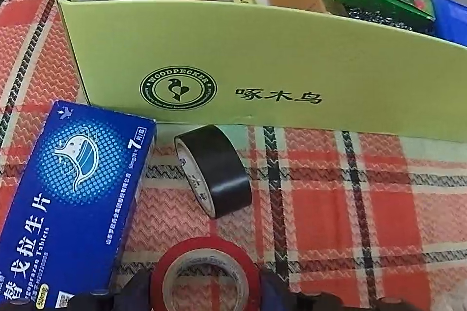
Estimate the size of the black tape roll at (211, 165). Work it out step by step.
Physical size ≈ 4.2 cm
Edges: (194, 129), (233, 211)
Size in the image = √((233 - 194)² + (211 - 129)²) = 91 px
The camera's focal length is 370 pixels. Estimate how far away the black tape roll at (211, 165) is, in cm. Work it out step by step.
Distance from the camera = focal length × physical size / size in the image = 370 × 4.2 / 91 = 17.1 cm
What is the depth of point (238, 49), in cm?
14.4
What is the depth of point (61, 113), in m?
0.173
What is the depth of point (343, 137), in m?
0.209
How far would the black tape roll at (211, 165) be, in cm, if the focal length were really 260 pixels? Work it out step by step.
Distance from the camera = focal length × physical size / size in the image = 260 × 4.2 / 91 = 12.0 cm
